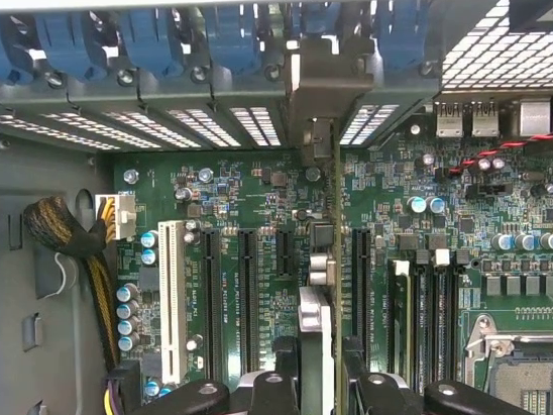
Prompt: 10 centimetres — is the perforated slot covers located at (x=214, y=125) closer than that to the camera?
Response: no

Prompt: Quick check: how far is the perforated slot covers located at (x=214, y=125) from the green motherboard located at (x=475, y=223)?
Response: 14.9 centimetres

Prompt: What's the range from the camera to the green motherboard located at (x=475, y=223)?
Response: 21.0 centimetres

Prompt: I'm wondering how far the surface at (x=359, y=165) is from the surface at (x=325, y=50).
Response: 11.6 centimetres

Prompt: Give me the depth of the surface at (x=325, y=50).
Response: 10.5 centimetres

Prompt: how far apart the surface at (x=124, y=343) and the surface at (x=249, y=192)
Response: 10.8 centimetres

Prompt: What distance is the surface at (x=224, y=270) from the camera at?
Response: 22.0 centimetres

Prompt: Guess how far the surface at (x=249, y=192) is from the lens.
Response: 21.9 centimetres

